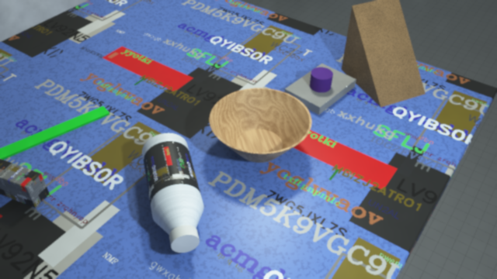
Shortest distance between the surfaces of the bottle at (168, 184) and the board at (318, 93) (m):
0.197
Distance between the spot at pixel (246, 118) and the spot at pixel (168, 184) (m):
0.183
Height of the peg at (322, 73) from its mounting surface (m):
0.024
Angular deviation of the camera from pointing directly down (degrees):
48
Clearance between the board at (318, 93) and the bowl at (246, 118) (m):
0.059
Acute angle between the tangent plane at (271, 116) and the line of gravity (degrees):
36
